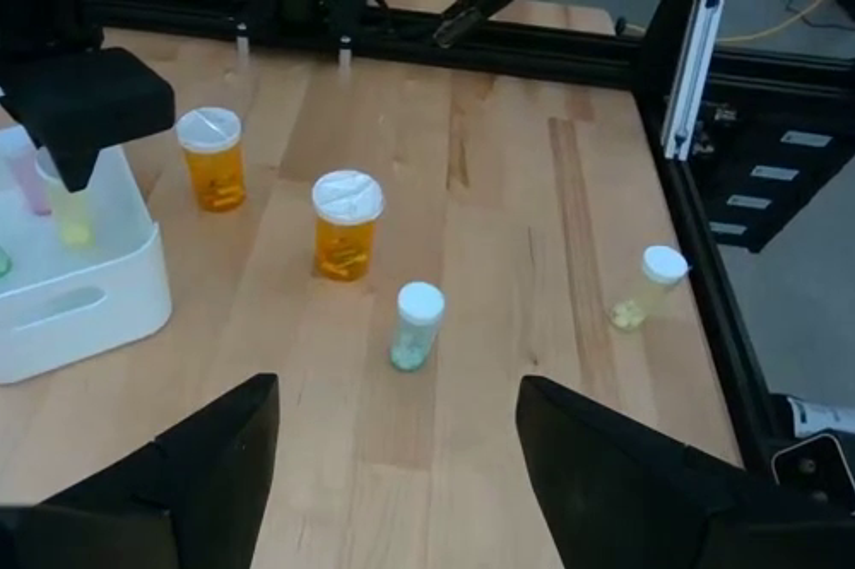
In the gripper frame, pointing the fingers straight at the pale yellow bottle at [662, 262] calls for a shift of 18.6 cm right and 3.2 cm down.
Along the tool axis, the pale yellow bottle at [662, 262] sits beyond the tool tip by 23.8 cm.
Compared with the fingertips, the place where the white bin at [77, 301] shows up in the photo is higher.
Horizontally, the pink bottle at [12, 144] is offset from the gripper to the left.
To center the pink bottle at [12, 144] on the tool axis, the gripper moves 23.8 cm left and 3.6 cm up.
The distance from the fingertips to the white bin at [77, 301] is 25.3 cm.
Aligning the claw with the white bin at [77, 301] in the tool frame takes 16.0 cm left and 4.3 cm down.
